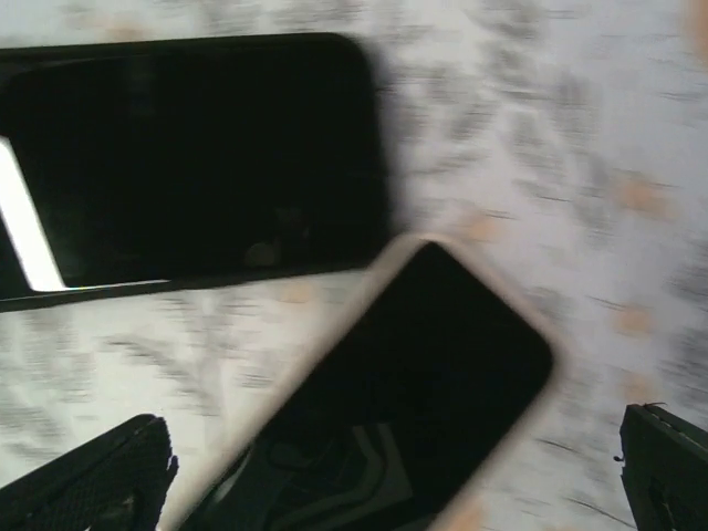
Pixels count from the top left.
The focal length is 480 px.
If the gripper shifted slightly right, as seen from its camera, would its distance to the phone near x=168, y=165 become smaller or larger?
Larger
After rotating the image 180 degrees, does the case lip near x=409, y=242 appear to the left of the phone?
Yes
